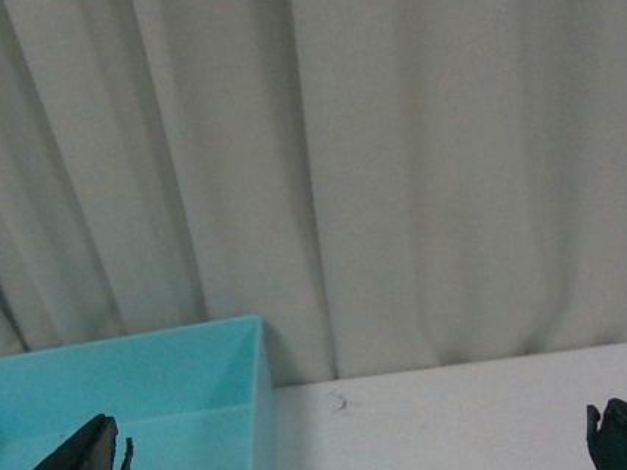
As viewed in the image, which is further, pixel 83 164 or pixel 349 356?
pixel 349 356

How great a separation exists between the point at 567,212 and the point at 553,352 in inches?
6.07

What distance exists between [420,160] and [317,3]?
5.73 inches

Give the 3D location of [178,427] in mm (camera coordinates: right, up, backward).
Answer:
(-133, -189, -557)

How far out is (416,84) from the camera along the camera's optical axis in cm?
45.4

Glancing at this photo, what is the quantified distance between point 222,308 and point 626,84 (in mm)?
370

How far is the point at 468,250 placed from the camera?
531 millimetres

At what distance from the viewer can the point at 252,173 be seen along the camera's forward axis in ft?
1.586

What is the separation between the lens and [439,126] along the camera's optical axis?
47.4 cm

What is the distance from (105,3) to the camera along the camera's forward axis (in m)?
0.424

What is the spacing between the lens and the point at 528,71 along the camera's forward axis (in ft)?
1.520

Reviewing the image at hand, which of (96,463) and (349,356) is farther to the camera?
(349,356)

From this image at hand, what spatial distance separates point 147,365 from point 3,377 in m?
0.144

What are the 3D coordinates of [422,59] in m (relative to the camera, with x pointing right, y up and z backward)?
(0.079, 0.127, -0.447)

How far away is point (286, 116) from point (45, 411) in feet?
1.246

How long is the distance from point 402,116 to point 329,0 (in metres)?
0.098

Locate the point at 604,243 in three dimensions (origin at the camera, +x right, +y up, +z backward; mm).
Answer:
(250, -8, -520)

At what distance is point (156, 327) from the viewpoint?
0.553 metres

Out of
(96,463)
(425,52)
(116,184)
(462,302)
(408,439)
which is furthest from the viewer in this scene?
(462,302)

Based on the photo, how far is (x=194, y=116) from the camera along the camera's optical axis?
0.452 meters

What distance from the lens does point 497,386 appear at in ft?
1.808

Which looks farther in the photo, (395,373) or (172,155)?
(395,373)

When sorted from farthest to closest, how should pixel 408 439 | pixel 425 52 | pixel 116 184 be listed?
pixel 408 439, pixel 116 184, pixel 425 52
